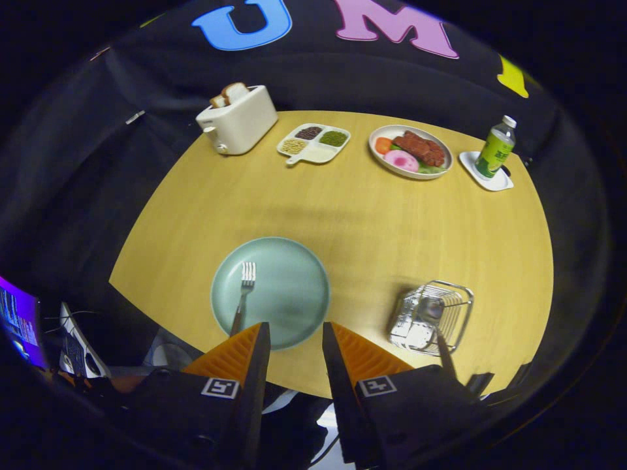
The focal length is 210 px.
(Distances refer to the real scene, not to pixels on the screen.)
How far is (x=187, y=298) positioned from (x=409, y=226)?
0.451 meters

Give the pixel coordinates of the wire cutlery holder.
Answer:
[431, 317]

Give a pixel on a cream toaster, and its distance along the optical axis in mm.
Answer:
[238, 121], 452 mm

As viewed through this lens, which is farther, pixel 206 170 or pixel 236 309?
pixel 206 170

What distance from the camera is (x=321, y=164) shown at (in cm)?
47.5

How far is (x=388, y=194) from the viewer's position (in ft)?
1.322

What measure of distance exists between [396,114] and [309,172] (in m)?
0.444

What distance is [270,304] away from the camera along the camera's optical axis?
32.9cm

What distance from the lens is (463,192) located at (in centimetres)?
37.8

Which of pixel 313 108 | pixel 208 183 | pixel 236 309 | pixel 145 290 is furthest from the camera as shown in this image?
pixel 313 108

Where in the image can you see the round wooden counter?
(357, 216)

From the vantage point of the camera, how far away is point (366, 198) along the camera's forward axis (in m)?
0.406

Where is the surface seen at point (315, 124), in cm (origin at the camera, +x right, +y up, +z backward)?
(1.1, 37.3, -55.1)

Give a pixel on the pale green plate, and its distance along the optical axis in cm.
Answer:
(292, 288), 33.5 cm

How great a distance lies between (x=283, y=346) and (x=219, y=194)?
0.412m

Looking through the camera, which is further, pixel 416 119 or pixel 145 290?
pixel 416 119

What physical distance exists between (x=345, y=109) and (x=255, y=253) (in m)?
0.639

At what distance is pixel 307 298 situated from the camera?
322 millimetres

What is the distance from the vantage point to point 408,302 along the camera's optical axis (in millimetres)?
276

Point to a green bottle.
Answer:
(496, 147)

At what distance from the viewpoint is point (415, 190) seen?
398 millimetres

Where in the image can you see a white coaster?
(498,183)

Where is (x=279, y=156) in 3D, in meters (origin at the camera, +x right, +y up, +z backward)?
(-0.085, 0.233, -0.516)
